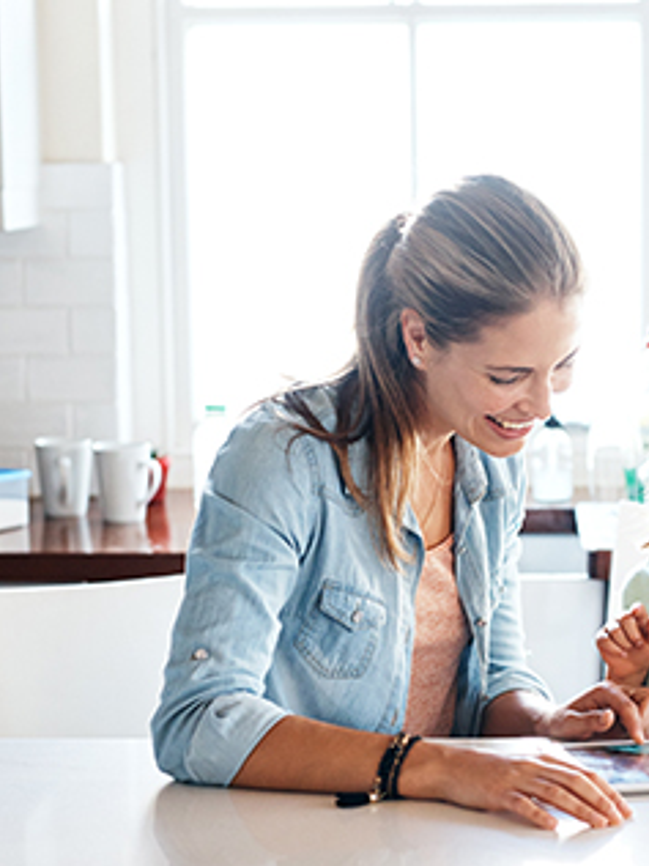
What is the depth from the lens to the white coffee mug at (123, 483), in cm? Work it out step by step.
Opposite edges: (127, 442), (127, 524)
Physical span parallel to the image plane ~ 15.8 cm
Apparent span = 524 - 442 = 82 px
Focal length ~ 1500 px
Depth = focal length * physical span / apparent span = 1500 * 15.8 / 82 = 289.0 cm
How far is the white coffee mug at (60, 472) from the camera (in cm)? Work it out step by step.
Opposite edges: (62, 438), (62, 517)
Physical span parallel to the image plane ~ 15.7 cm
Apparent span = 517 - 438 = 79 px
Depth = focal length * physical span / apparent span = 1500 * 15.7 / 79 = 298.1 cm
